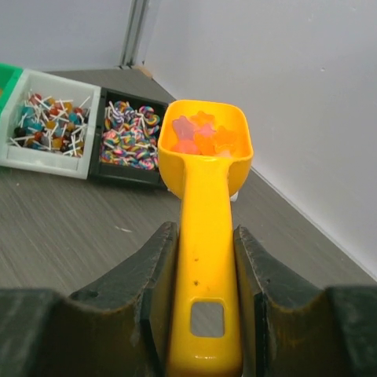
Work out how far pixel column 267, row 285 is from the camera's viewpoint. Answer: 8.0 cm
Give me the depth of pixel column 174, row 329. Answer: 10.7 cm
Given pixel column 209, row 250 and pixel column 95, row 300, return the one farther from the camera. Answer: pixel column 209, row 250
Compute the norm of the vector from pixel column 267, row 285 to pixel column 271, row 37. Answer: 64.9 cm
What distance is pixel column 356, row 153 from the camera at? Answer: 57.4 cm
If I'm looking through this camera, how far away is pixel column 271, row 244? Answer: 56.1 cm
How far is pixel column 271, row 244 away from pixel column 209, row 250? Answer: 45.8 cm
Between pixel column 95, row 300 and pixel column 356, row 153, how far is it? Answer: 59.9 cm
